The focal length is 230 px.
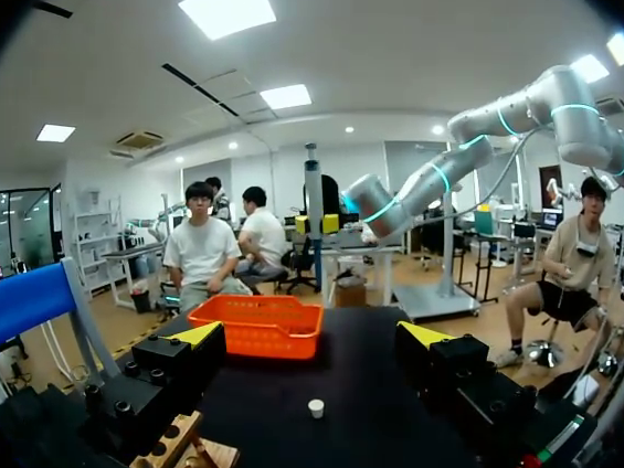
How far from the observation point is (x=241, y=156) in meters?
5.434

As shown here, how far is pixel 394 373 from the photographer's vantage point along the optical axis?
35.3cm

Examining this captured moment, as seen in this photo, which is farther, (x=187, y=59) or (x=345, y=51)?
(x=345, y=51)

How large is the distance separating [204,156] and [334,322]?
5323mm

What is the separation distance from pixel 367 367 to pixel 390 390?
0.261 feet

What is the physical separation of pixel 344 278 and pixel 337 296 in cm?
20.0

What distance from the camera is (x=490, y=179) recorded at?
15.195ft

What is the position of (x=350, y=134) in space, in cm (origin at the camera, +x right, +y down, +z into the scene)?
(79.9, -205.8, 447.8)

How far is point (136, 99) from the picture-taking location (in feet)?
6.170

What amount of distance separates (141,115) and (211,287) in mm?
2771

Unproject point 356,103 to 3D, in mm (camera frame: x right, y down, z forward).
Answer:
(683, -2011, 3159)

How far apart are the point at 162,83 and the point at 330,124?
2.848 m

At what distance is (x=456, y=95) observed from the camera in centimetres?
252.4

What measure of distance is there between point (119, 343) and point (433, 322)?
9.777 ft

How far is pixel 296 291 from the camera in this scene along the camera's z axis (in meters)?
2.976

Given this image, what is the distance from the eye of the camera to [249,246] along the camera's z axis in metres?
2.130

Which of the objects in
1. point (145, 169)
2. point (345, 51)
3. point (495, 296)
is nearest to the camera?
point (345, 51)

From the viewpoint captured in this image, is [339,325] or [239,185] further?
[239,185]

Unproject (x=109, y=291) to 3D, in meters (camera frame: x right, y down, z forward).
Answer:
(-3.614, 1.015, 2.937)

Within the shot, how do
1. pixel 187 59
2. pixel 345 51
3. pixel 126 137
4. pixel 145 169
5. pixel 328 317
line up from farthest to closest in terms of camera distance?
pixel 145 169
pixel 126 137
pixel 345 51
pixel 187 59
pixel 328 317

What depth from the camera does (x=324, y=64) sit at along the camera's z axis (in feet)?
6.808

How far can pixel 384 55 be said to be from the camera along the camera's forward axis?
186.1 cm
